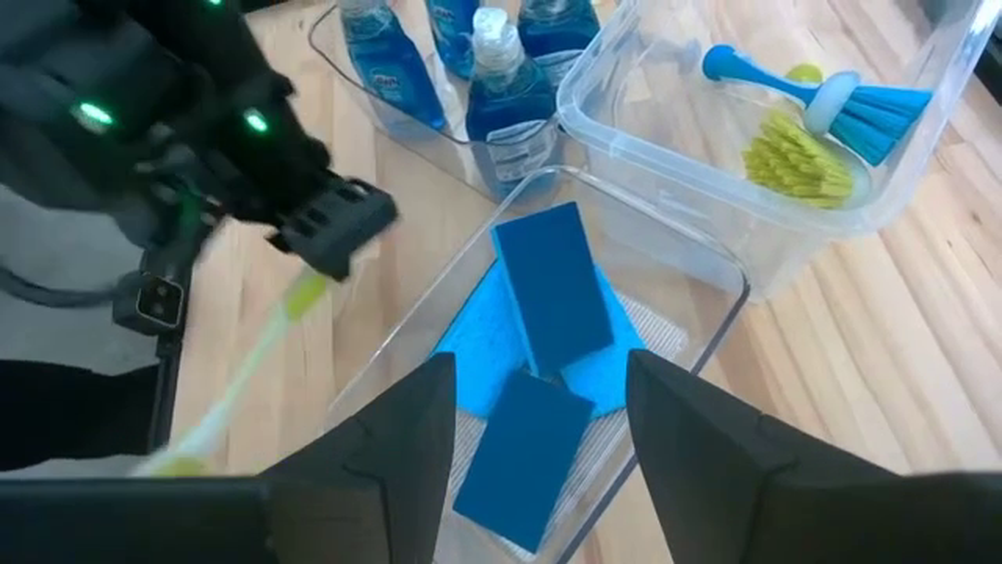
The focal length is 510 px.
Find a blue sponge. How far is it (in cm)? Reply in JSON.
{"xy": [537, 423], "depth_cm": 34.6}
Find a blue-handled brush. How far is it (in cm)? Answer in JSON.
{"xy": [868, 115], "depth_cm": 24.3}
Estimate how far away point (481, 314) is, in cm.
35.0
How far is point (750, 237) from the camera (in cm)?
29.5
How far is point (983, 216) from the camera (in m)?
0.373
